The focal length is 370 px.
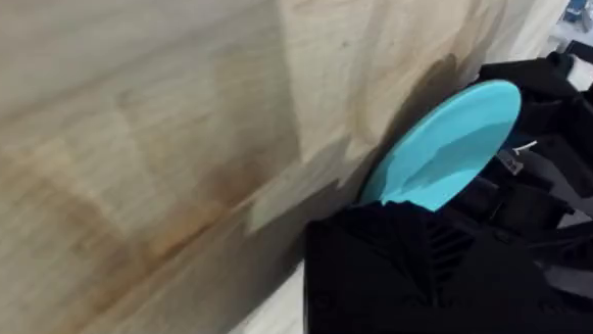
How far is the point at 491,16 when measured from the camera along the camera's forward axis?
0.793 ft

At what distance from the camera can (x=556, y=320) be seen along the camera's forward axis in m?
0.106

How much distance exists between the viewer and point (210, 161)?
0.081m

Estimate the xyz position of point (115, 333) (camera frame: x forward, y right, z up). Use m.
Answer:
(0.085, -0.042, -0.039)

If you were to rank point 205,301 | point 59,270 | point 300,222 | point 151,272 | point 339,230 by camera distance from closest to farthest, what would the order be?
point 59,270, point 151,272, point 205,301, point 300,222, point 339,230

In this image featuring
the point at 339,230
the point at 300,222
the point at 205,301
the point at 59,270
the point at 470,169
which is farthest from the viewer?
the point at 470,169

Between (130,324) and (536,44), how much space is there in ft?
2.481

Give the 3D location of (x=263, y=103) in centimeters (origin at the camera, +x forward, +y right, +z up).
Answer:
(8.7, -0.8, 1.5)

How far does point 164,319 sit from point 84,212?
2.04 inches

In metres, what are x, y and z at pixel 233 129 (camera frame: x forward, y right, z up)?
(0.082, -0.014, 0.008)

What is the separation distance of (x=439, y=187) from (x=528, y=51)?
494mm

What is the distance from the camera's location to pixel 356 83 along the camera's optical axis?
123 mm

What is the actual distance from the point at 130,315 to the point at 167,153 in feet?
0.141

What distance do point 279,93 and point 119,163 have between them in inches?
1.63

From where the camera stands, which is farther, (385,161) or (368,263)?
(385,161)

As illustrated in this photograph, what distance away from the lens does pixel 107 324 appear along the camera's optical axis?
0.264ft

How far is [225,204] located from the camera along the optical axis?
9.5 cm

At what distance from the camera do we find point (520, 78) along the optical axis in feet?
0.805

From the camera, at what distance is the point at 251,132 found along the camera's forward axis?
88 millimetres

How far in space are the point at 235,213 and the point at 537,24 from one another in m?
0.547

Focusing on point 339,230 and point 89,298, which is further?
point 339,230

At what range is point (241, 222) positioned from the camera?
10.7 centimetres

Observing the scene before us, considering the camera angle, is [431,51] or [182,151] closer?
[182,151]
